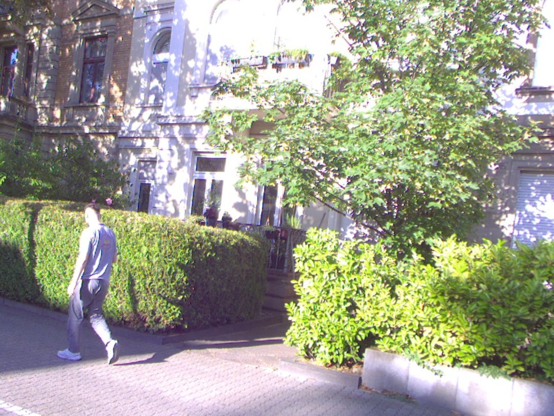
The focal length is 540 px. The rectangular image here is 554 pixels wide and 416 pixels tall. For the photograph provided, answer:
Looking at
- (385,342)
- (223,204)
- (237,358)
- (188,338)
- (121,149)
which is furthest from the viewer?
(121,149)

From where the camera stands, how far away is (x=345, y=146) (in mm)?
6970

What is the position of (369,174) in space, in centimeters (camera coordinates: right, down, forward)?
(106, -36, 660)

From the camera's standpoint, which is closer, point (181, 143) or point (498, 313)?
point (498, 313)

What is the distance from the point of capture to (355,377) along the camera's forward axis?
628cm

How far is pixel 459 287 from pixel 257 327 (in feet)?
16.6

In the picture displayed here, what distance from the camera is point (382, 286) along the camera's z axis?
654cm

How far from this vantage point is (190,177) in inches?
583

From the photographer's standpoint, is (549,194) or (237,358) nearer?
(237,358)

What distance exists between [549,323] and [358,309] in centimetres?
210

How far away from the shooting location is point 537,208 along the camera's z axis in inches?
505

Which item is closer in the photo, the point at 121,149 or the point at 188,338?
the point at 188,338

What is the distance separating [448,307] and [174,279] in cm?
359

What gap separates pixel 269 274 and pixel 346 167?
468cm

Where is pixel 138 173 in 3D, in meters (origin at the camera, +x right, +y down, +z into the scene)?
(-4.54, -1.10, 17.53)

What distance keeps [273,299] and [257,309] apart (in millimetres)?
1054

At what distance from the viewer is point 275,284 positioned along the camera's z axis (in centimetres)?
1136

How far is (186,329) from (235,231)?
242 cm

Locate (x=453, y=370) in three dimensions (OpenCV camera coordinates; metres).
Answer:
(1.87, 1.68, 5.97)

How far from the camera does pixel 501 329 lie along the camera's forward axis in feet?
18.8

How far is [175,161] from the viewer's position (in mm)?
14961

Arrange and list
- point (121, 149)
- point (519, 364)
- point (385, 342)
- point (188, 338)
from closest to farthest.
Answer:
point (519, 364), point (385, 342), point (188, 338), point (121, 149)

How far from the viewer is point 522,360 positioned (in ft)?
19.7
